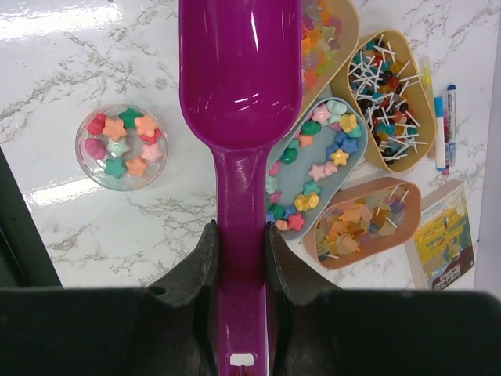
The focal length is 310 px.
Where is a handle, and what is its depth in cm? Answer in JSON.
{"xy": [240, 170], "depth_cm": 13.5}
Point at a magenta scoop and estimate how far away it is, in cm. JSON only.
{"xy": [240, 94], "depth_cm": 14.1}
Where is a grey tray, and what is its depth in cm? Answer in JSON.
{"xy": [293, 176], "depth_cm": 41.9}
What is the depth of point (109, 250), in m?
0.367
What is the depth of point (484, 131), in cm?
53.4
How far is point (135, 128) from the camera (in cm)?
32.4
